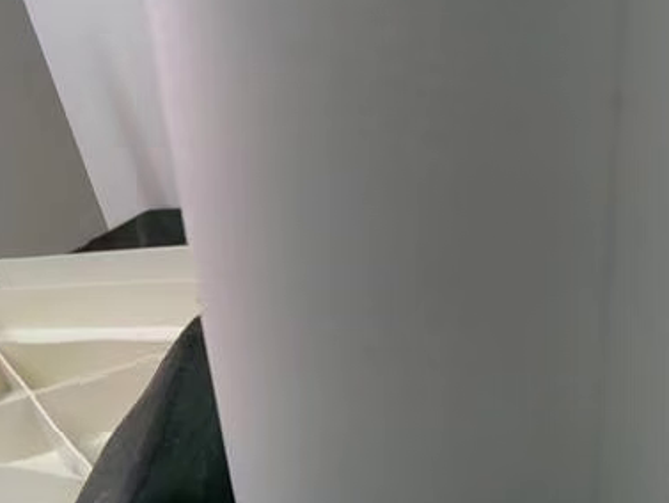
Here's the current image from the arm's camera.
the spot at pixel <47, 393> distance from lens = 41.0 cm
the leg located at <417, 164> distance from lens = 4.9 cm
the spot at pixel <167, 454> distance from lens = 6.2 cm
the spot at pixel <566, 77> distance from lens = 4.7 cm
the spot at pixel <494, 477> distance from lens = 5.5 cm
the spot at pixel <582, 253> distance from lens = 5.2 cm
